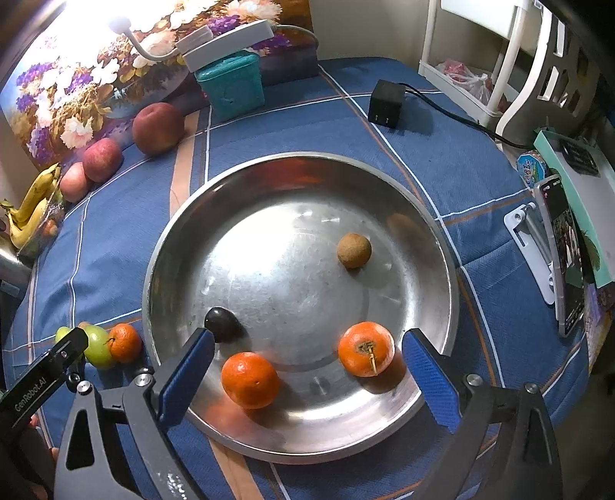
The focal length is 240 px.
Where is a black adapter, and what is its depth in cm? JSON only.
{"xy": [385, 103], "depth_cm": 20.5}
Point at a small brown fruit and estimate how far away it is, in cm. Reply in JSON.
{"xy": [354, 250], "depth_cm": 16.0}
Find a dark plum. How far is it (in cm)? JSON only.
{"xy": [222, 319], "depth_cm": 15.3}
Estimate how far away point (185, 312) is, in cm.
17.1
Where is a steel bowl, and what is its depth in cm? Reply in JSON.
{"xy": [431, 239], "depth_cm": 15.1}
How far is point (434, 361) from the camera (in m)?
0.078
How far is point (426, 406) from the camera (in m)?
0.134
